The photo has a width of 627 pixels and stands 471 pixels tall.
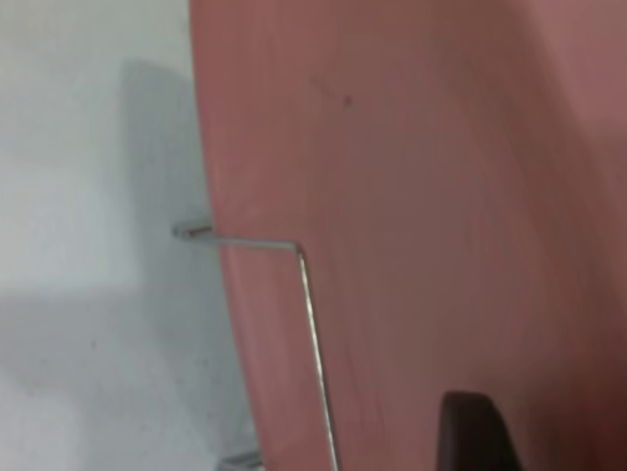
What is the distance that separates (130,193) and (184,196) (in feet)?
0.062

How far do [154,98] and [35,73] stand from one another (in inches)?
1.59

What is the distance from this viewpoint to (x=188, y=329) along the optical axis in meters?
0.269

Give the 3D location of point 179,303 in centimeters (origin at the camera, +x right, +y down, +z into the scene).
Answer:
(-4.8, 2.4, 26.8)

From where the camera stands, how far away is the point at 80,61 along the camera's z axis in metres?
0.265

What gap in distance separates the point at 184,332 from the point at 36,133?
0.278 feet

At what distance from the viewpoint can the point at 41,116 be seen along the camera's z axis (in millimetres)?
258

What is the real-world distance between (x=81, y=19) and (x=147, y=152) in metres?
0.051

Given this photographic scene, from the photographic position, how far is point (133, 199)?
0.266 m

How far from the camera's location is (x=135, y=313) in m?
0.262

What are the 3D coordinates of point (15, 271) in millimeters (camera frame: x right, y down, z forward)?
(-99, 12, 249)

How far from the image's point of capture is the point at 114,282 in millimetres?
261

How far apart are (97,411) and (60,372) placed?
18mm

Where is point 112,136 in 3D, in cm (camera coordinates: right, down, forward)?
(-7.1, -3.5, 26.6)

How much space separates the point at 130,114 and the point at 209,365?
0.094 m

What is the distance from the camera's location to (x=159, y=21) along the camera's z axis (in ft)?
0.907

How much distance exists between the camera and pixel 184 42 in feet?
0.916

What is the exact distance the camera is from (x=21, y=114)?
0.255 m
